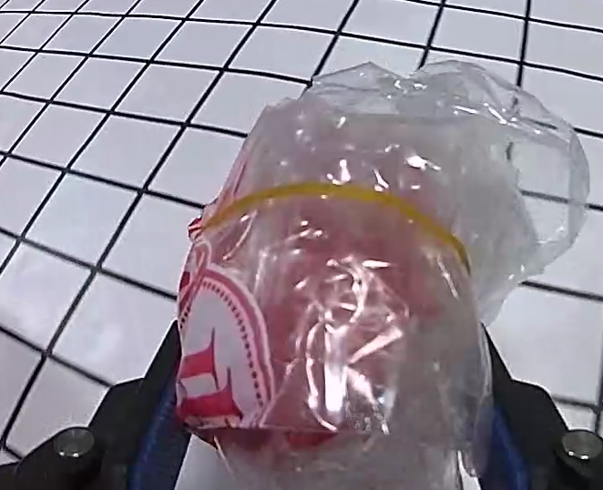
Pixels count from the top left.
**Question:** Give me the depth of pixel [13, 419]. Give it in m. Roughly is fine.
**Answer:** ~0.17 metres

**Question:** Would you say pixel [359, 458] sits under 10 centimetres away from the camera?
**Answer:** yes

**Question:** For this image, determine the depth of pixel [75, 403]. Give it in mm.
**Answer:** ~176 millimetres

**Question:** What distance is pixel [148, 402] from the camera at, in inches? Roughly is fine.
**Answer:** ~4 inches

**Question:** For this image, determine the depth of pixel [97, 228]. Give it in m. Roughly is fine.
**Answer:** ~0.22 metres

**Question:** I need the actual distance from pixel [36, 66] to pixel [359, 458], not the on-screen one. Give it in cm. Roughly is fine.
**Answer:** ~30 centimetres

